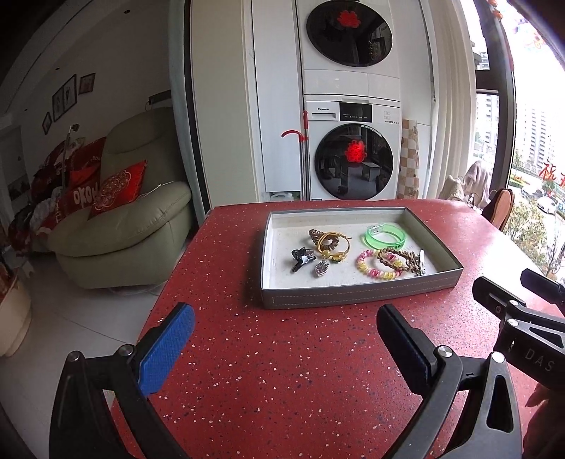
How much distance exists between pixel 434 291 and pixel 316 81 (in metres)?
1.20

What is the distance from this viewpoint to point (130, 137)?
1.15m

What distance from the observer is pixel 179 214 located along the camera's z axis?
38.20 inches

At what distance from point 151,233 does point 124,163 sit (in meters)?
0.85

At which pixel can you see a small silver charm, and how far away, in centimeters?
(322,268), 31.2 centimeters

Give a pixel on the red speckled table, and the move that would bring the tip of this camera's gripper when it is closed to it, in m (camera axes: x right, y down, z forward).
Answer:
(282,370), offset (-0.002, 0.096, 0.063)

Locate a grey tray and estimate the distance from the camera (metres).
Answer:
[356,295], 0.250 metres

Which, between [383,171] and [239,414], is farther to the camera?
[383,171]

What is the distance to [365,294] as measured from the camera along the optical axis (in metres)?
0.25

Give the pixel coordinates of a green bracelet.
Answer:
[385,236]

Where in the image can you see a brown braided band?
[397,259]

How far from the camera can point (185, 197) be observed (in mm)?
1003

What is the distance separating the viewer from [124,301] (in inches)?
38.86

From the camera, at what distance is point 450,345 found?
18.1cm

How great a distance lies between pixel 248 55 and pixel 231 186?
0.69 m

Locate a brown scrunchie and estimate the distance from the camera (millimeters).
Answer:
[331,245], 347 millimeters

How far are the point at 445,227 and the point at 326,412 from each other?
457mm

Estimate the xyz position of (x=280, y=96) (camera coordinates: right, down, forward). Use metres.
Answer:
(-0.024, -0.832, 1.054)

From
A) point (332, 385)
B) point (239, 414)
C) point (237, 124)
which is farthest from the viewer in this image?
point (237, 124)

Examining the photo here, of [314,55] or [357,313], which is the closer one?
[357,313]

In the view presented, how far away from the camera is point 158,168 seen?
1.17 meters

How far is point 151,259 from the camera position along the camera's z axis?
2.832 ft

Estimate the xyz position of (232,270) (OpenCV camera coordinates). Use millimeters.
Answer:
(-83, 46, 341)
